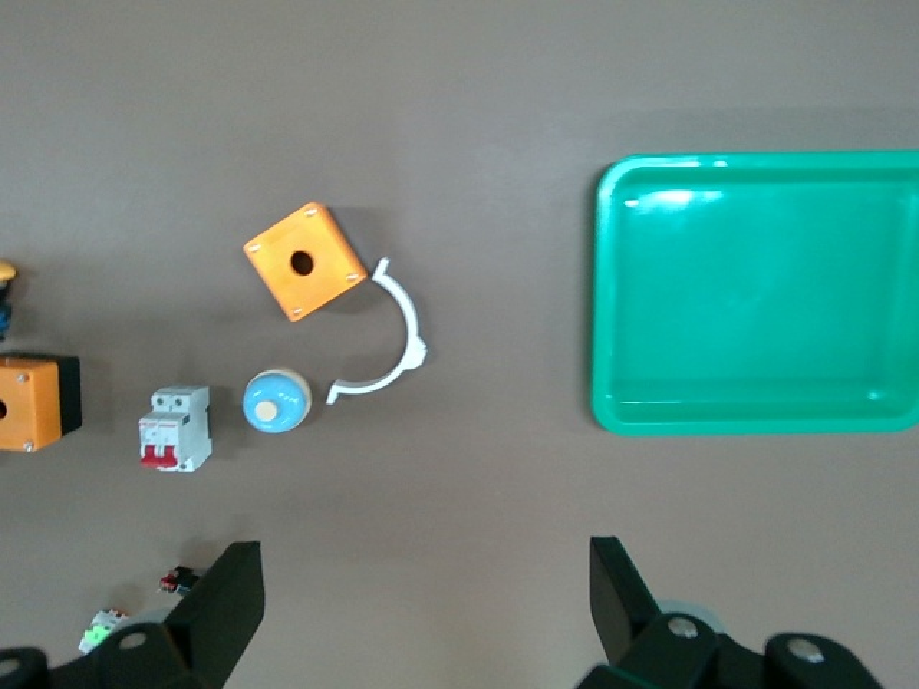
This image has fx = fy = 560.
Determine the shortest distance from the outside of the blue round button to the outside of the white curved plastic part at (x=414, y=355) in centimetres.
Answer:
1.3 centimetres
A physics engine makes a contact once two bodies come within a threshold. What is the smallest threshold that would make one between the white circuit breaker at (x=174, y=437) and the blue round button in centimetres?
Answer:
4.5 centimetres
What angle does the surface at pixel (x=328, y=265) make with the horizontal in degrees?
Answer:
4°
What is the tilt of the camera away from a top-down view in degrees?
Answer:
11°
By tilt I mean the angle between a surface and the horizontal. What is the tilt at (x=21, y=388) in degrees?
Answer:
3°
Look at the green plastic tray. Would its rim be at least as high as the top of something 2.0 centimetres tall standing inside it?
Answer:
Yes
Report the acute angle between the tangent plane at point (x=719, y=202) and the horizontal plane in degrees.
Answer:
2°
